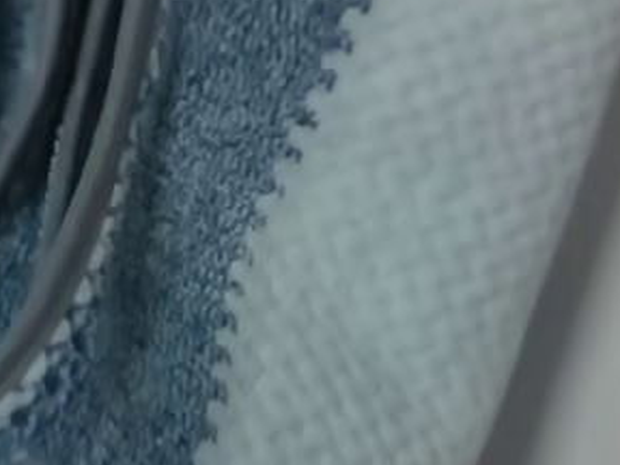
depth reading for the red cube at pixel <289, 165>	can't see any red cube
depth reading for the towel at pixel <205, 181>	276 mm
